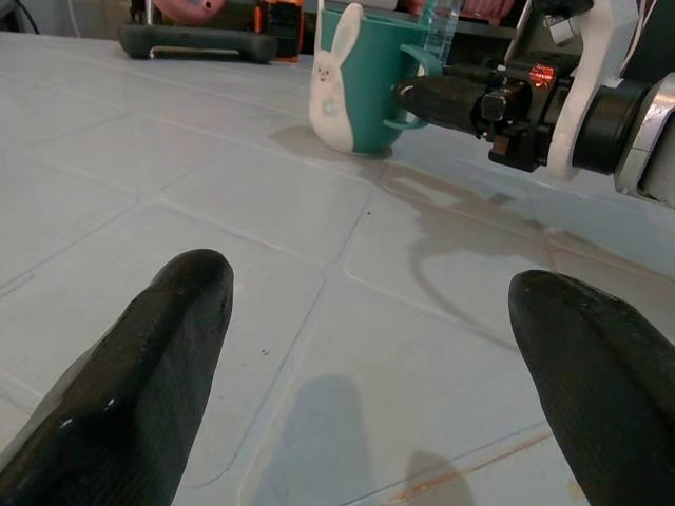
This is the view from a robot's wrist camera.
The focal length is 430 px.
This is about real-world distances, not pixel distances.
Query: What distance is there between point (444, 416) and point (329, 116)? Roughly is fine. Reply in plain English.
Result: Close to 23 cm.
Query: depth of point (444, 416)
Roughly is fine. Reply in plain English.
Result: The camera is 14 cm from point (444, 416).
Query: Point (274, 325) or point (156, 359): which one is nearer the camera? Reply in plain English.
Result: It looks like point (156, 359) is nearer.
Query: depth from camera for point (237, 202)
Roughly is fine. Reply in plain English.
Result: Maybe 24 cm.
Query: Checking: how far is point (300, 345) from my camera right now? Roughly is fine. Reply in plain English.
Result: Somewhere near 16 cm.
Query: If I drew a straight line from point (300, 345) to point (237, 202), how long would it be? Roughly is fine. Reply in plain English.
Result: approx 11 cm
